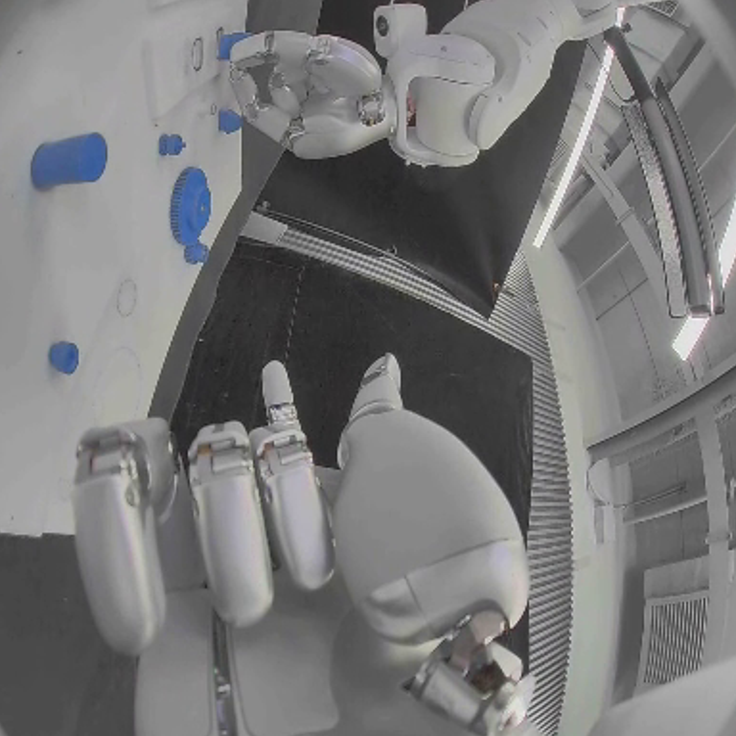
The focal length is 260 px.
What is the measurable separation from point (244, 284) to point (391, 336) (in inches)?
21.00

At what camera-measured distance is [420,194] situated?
1.003 meters

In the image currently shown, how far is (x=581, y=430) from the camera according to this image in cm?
144.7

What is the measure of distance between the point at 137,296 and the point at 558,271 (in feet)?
9.877

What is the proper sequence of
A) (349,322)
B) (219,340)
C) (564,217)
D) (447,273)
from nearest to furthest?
(219,340) → (349,322) → (447,273) → (564,217)

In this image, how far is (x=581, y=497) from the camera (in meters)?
1.224

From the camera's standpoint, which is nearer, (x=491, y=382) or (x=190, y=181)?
(x=190, y=181)

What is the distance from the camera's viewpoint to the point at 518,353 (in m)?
1.229

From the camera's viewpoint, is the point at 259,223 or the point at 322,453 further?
the point at 259,223

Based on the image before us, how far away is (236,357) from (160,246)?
0.593 metres

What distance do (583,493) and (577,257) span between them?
2.254m

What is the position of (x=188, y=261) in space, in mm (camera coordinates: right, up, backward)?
(-189, 95, -230)

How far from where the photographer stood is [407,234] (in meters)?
1.086

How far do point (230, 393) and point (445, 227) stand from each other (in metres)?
1.018

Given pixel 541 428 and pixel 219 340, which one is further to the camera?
pixel 541 428

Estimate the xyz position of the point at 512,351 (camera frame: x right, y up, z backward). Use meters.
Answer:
(0.738, 0.076, -1.210)

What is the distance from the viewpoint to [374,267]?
111.2 cm

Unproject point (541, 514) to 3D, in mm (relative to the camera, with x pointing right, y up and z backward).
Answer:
(900, -582, -1071)

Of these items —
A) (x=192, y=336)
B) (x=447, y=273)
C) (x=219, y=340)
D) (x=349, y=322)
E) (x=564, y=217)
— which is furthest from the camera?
(x=564, y=217)

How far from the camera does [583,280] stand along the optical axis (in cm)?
228.3

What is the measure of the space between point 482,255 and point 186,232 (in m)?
1.261

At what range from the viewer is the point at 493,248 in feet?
3.778

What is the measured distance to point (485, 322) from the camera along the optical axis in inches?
53.95
